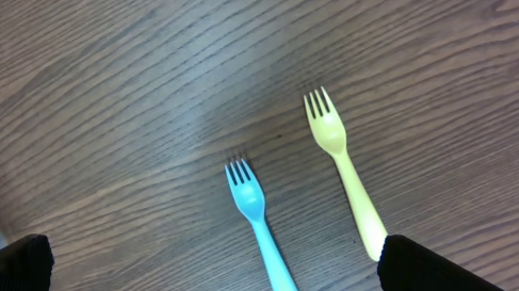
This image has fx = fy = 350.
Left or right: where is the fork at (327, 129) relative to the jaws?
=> Right.
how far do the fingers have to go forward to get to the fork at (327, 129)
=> 7.3 inches.
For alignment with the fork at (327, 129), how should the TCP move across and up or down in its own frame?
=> Right 3.7 inches, down 1.8 inches.
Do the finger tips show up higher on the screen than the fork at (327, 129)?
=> No.
